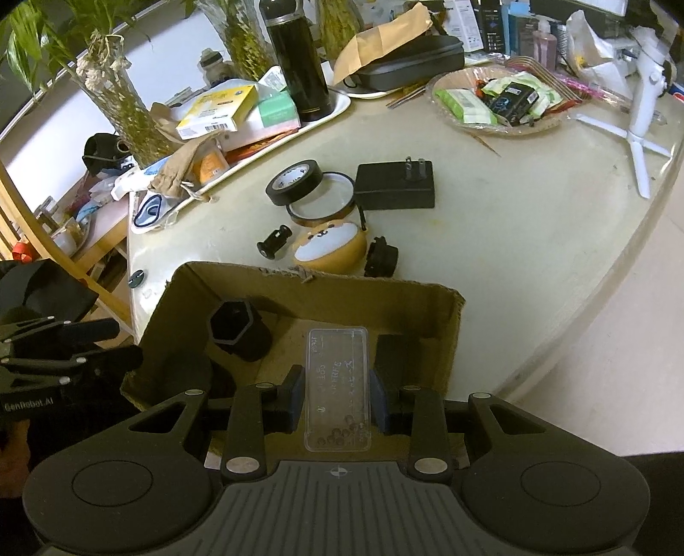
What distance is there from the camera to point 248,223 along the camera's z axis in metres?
0.389

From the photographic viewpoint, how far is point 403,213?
0.333 metres

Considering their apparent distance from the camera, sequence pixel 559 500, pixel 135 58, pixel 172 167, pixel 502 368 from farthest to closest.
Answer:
pixel 135 58
pixel 172 167
pixel 502 368
pixel 559 500

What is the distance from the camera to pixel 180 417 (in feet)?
0.234

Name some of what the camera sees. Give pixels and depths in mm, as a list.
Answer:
- cardboard box (453,325): 177 mm

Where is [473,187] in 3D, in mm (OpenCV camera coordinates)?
(155, -125, 330)

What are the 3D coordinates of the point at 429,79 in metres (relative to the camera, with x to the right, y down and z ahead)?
(0.162, -0.388, 0.458)

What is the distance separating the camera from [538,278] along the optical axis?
25.4 cm

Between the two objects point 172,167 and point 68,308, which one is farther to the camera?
point 68,308

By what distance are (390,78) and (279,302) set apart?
1.403 feet

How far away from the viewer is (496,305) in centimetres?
25.4

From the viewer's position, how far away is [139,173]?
1.617 feet

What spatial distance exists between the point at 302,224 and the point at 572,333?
0.301m

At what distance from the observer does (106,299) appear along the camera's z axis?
63.5 cm

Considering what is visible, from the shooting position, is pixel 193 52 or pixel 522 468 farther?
pixel 193 52

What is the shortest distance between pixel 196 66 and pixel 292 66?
0.625m

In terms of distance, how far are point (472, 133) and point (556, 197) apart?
0.520ft

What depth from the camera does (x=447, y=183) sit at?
0.343m
